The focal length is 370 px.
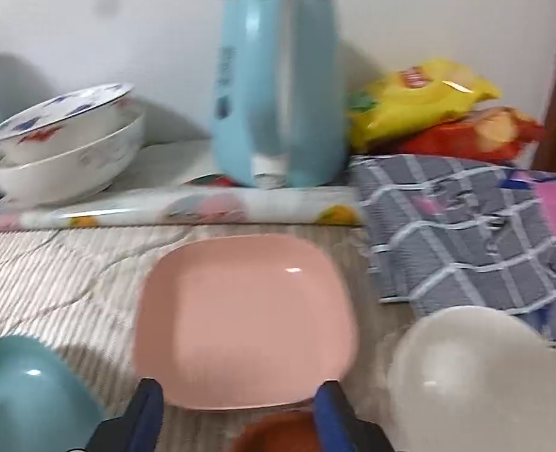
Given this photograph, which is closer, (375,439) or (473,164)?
(375,439)

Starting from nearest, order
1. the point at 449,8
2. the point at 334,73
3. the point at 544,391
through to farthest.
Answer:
the point at 544,391 → the point at 334,73 → the point at 449,8

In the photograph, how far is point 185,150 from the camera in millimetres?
478

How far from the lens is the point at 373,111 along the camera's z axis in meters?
0.388

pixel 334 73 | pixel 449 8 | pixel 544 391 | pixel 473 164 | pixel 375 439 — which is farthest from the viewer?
pixel 449 8

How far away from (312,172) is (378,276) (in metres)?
0.131

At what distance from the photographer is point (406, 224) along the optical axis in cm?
26.4

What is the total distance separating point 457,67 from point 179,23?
33.3cm

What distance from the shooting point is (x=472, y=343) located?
20.2 cm

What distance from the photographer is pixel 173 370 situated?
23.0 centimetres

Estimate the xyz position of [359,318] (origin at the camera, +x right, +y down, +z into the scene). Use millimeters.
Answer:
(62, 67, 268)

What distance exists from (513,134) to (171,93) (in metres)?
0.409

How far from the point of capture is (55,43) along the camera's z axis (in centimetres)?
40.4

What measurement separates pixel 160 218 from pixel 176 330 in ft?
0.403

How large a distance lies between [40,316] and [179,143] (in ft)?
1.003

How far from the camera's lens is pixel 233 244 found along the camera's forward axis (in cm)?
29.5

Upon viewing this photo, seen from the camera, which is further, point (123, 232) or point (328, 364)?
point (123, 232)

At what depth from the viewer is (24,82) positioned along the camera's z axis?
16.88 inches

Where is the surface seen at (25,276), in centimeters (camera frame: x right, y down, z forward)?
(-24.3, 4.0, 29.9)

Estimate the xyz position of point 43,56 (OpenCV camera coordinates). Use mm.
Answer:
(-313, -256, 411)

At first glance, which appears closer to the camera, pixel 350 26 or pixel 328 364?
pixel 328 364

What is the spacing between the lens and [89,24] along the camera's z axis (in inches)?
15.65

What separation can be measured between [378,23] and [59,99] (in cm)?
42.9
